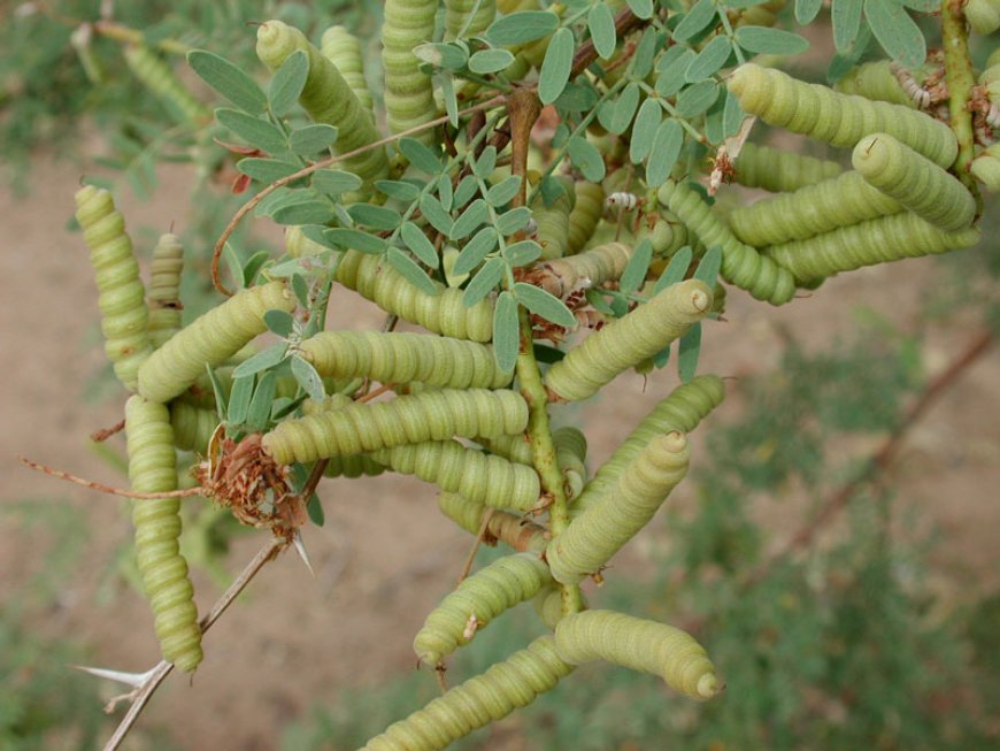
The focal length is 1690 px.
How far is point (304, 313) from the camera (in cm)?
23.6
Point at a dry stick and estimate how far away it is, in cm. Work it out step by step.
Pixel: (310, 170)
Edges: (212, 253), (501, 97)
Span in pixels = √((501 − 212)² + (253 − 97)²) = 328 px
True span ≈ 4.7 cm
Depth = focal length × true span ÷ span in pixels = 1690 × 4.7 ÷ 328 = 24.2 cm
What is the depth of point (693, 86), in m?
0.250
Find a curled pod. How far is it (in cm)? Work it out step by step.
Pixel: (160, 531)
Edges: (137, 396), (185, 672)
Span in pixels = √((185 − 137)² + (672 − 396)²) = 280 px
True span ≈ 4.1 cm
Depth = focal length × true span ÷ span in pixels = 1690 × 4.1 ÷ 280 = 24.7 cm
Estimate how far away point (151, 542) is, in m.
0.245
